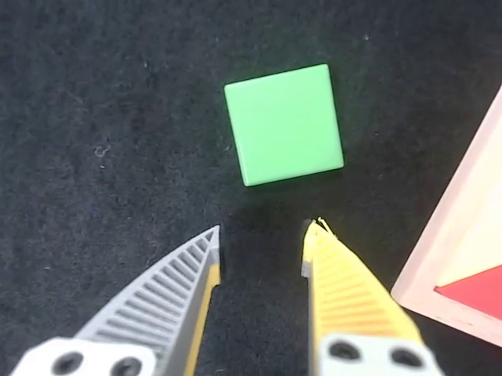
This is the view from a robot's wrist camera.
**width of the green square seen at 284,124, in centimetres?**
3.5 centimetres

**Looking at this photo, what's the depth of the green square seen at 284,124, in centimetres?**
12.0 centimetres

